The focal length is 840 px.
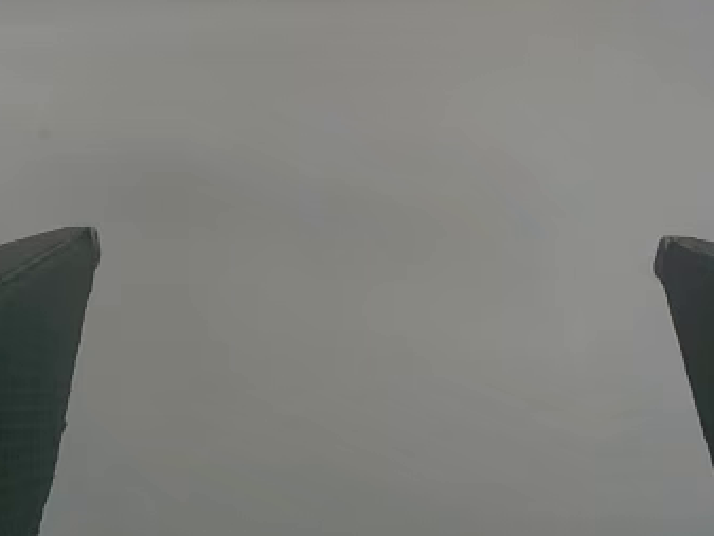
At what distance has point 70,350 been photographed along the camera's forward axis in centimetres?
9.1

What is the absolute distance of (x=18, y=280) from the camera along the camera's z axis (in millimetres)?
76

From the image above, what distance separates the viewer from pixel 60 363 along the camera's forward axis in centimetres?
8.7

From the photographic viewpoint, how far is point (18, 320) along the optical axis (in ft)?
0.246

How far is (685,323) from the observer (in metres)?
0.097

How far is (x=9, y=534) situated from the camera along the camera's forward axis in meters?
0.073
